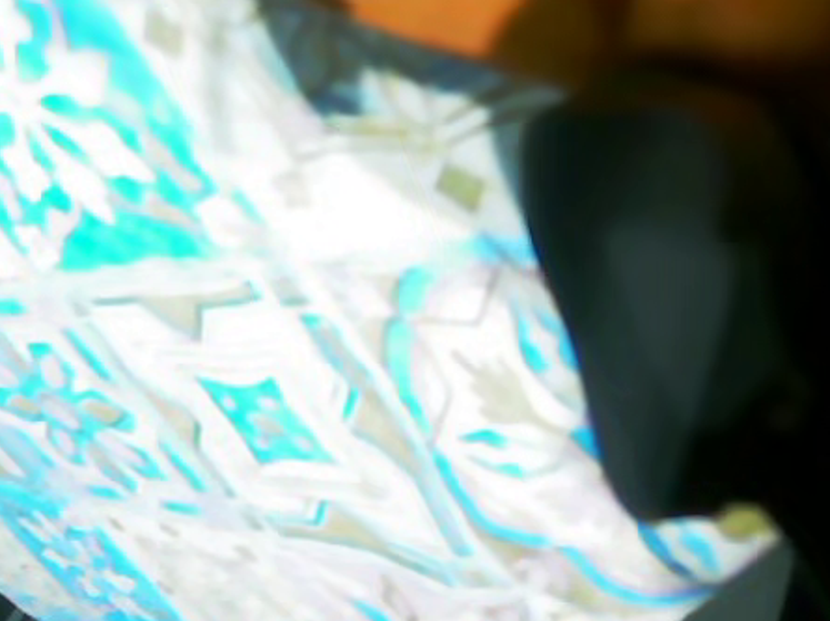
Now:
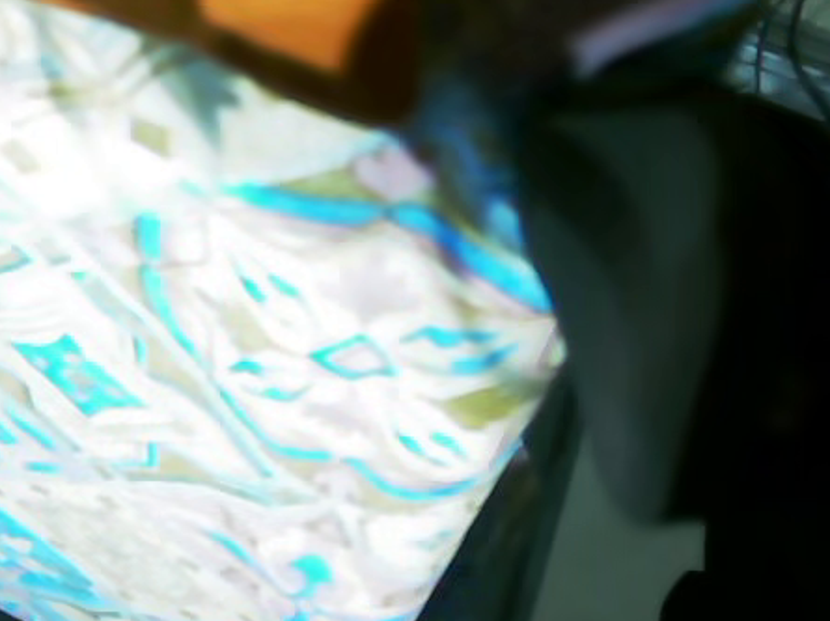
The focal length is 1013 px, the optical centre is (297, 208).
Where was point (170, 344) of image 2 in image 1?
[393, 402]
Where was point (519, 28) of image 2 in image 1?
out of view
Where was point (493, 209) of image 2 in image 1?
out of view
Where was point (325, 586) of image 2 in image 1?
out of view
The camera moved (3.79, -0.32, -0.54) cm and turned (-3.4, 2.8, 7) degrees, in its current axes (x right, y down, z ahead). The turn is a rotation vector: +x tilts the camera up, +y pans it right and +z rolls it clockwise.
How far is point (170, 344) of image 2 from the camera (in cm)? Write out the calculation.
In image 1: (393, 402)
Lens distortion: small
With the camera's turn undone = (393, 402) rotated by (3.4, -2.8, -7) degrees = (362, 330)
Shift in x = 362 - 170 = 192 px
Pixels from centre = 362 - 297 = 65 px
Depth = (focal length × move right - pixels from centre × move ahead) / shift = (1013 × 3.79 - 65 × (-0.54)) / 192 = (3839.27 - (-35.1)) / 192 = 3874.37 / 192 = 20.2 cm
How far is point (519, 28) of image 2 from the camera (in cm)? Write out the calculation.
In image 1: out of view, so can't triangulate
Estimated depth ≈ 10.8 cm
